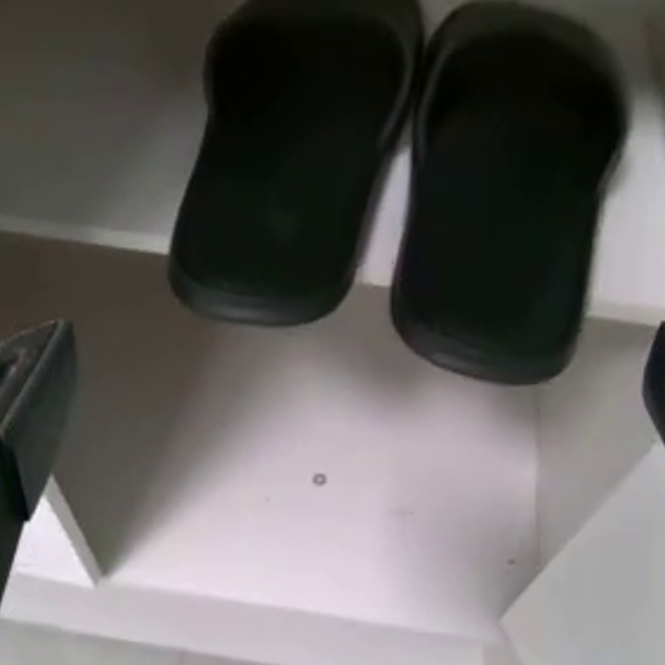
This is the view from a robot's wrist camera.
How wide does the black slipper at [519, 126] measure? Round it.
7 centimeters
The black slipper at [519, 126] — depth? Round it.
31 centimeters
